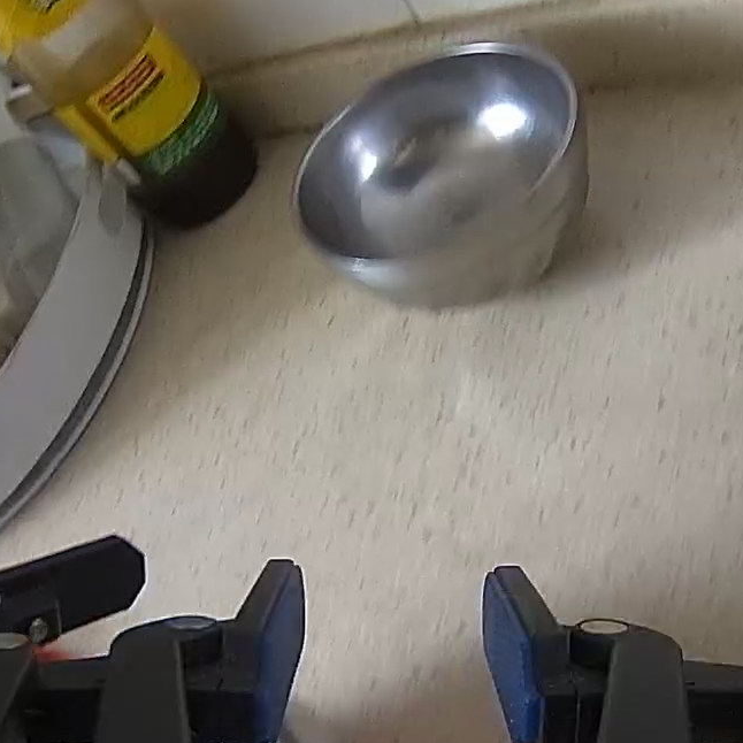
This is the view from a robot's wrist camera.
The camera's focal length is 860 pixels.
Would you say the steel bowl is wider than 5 cm? Yes or no?

yes

How far into the scene is the steel bowl, counting from the camera in centimeters? Number only.

32.7

